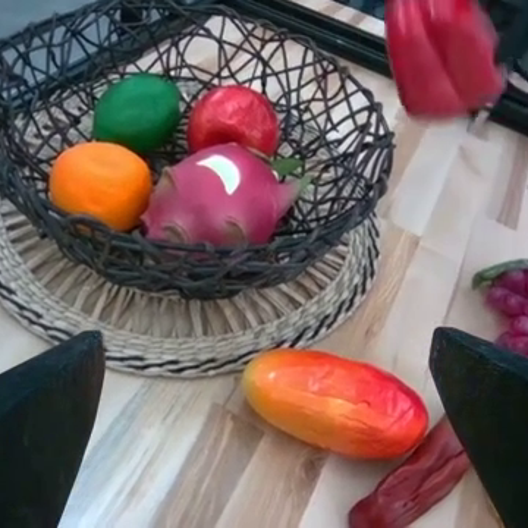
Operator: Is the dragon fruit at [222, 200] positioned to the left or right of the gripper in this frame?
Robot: Going by the photo, left.
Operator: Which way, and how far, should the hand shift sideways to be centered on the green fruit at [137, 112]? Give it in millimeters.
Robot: Best guess: 88 millimeters to the left.
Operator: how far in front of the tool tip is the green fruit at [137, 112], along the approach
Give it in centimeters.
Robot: Around 34.2 centimeters to go.
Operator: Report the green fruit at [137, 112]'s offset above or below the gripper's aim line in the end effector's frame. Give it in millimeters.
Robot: Go 43 millimeters up.
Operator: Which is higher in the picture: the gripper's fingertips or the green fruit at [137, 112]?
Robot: In the picture, the green fruit at [137, 112] appears higher than the gripper's fingertips.
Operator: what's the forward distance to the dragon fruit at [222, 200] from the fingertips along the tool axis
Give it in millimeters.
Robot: Close to 211 millimeters.
